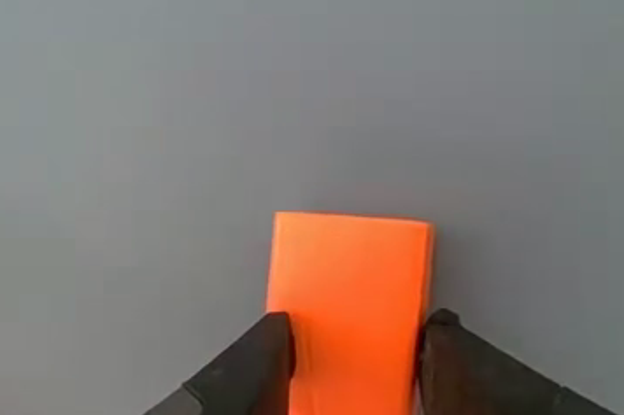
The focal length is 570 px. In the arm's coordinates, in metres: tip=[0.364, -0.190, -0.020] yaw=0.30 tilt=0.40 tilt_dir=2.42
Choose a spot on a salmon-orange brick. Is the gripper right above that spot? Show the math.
Salmon-orange brick: pixel (346, 366)
Spot straight below the gripper: (356, 349)
Offset right in the picture: about -0.001 m
Offset up in the picture: about -0.002 m
Picture right, in the arm's axes = (cos(yaw), sin(yaw)) = (cos(0.30), sin(0.30)) = (0.955, 0.296)
Picture up, in the arm's axes = (-sin(yaw), cos(yaw)) = (-0.296, 0.955)
Move = offset right * picture right + offset up * picture up = -0.001 * (0.955, 0.296) + (-0.002) * (-0.296, 0.955) = (0.000, -0.002) m
Target = tip + move = (0.364, -0.190) + (0.000, -0.002) = (0.364, -0.192) m
Length of the move = sqrt(0.000^2 + (-0.002)^2) = 0.002 m
Lined up (within 0.02 m)? 0.002 < 0.02, so yes
